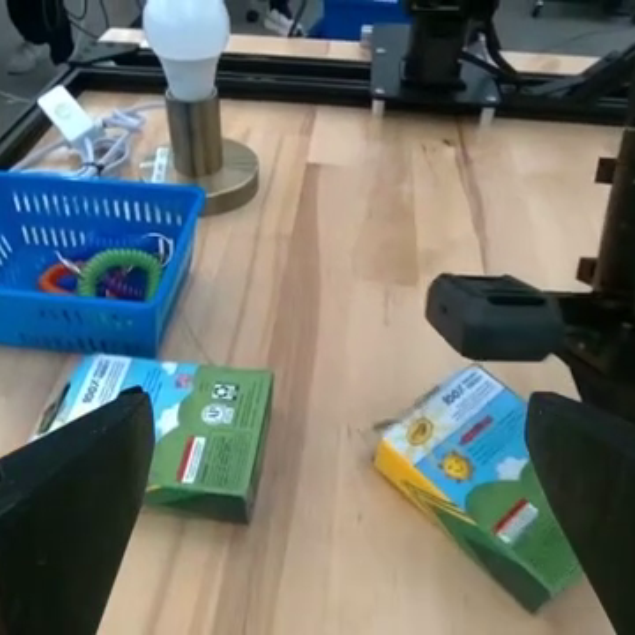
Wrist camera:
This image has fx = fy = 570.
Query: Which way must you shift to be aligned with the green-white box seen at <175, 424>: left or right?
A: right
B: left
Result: B
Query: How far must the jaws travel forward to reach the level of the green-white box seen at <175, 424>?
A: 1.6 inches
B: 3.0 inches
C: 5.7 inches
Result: C
